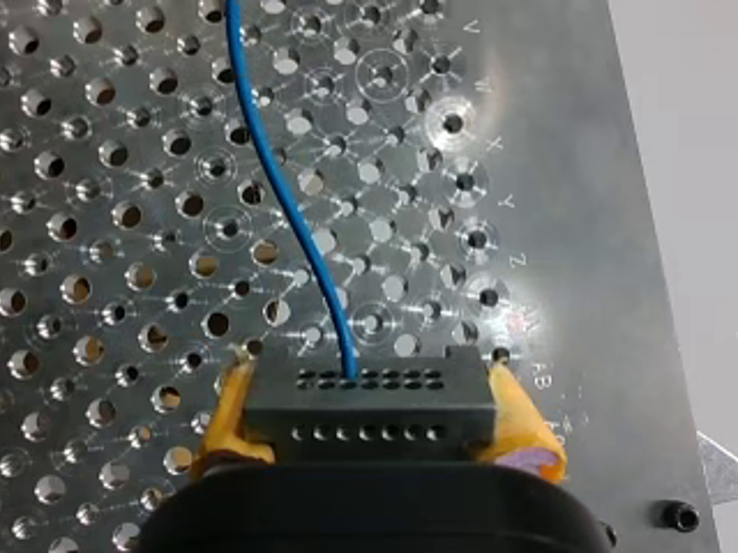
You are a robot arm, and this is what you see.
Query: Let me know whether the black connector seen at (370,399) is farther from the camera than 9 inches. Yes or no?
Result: No
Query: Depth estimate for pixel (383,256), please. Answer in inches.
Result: 9.1 inches
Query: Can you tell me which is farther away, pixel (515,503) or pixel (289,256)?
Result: Pixel (289,256)
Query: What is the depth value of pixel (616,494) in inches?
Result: 9.3 inches
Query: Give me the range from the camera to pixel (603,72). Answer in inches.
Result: 9.5 inches
